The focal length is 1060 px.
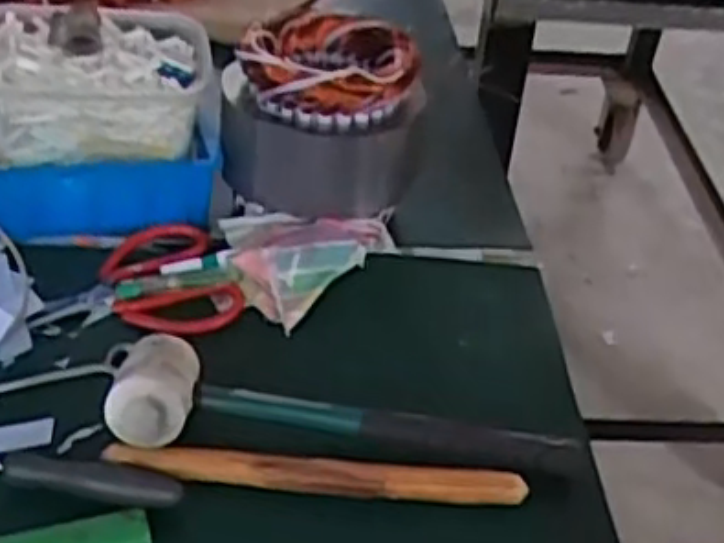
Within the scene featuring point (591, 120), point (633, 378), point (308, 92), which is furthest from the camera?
point (591, 120)

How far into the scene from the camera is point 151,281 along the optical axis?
0.715 metres

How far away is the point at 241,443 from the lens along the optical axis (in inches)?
24.35

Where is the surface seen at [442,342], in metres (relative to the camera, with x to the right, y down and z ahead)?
(0.054, 0.047, 0.712)

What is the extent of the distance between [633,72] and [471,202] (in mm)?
1347

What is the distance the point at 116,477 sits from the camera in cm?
59.3

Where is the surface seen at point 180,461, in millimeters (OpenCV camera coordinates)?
(-104, 109, 608)

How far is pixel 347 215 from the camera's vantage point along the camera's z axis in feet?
2.549

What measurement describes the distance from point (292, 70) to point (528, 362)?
0.253m

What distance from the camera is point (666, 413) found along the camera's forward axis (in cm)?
170.5

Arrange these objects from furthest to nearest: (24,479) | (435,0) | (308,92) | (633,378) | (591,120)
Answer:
1. (591,120)
2. (633,378)
3. (435,0)
4. (308,92)
5. (24,479)

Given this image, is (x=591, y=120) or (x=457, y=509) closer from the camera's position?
(x=457, y=509)

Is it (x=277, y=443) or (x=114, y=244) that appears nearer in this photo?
(x=277, y=443)

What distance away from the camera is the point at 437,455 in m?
0.633

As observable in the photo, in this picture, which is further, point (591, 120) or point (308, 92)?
point (591, 120)

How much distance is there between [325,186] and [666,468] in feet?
3.373

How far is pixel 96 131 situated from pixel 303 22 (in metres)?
0.168

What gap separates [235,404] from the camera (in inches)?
24.65

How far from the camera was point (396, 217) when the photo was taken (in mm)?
773

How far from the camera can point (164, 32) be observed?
2.523 ft

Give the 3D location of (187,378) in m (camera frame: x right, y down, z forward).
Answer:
(-0.101, 0.062, 0.616)

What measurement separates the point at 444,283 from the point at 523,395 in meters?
0.098

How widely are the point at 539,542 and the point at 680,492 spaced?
41.12 inches
